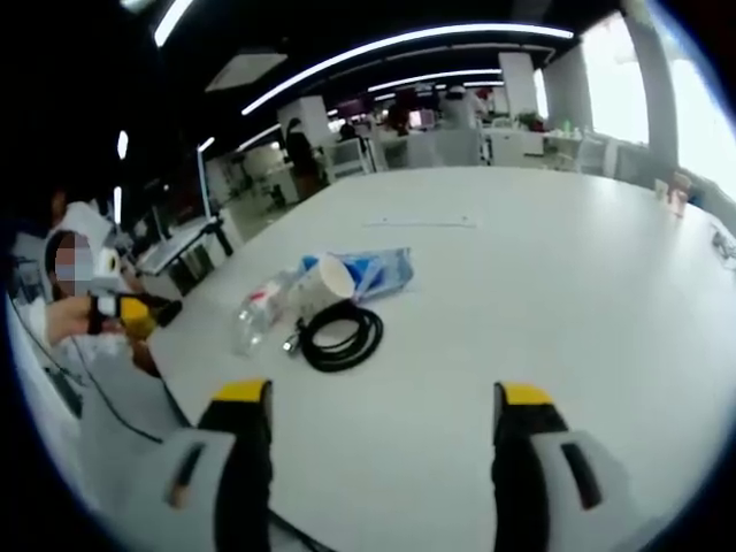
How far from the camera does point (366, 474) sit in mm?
167

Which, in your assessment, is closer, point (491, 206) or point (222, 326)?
point (222, 326)

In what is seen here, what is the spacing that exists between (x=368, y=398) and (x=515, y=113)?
5.726 metres

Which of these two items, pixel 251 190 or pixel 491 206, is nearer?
pixel 491 206

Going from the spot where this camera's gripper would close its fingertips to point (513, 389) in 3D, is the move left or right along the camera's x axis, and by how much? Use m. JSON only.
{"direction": "right", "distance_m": 0.052}

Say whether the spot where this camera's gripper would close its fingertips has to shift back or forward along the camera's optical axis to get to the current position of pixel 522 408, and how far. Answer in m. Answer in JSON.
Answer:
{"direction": "back", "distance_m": 0.051}

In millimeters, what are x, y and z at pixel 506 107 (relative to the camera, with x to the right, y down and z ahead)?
(2756, -3710, 3669)

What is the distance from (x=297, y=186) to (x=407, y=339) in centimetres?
394.0

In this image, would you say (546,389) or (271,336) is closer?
(546,389)

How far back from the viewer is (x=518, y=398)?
0.275 ft

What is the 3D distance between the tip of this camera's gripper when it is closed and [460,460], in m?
0.126

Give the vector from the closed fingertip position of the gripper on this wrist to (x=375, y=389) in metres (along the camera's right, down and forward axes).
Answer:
(-0.015, 0.065, 0.115)

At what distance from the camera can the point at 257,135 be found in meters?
4.626

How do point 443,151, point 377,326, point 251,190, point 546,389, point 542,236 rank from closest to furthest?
point 546,389, point 377,326, point 542,236, point 443,151, point 251,190

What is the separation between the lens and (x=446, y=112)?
2.006 m

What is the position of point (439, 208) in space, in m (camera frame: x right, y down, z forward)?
(0.158, -0.183, 0.596)

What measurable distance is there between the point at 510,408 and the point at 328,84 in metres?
6.612

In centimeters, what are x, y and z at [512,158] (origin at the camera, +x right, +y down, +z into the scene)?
(162.2, -147.2, 233.6)

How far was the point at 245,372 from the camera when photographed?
0.972ft

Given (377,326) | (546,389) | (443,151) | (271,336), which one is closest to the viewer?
(546,389)

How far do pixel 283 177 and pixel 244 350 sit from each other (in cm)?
439.3

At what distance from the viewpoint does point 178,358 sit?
0.344 metres

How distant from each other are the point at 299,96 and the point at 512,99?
4.891m

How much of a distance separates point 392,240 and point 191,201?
67.3 centimetres

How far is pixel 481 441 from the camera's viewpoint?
168 mm

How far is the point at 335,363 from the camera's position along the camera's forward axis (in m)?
0.276

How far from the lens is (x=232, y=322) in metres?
0.401
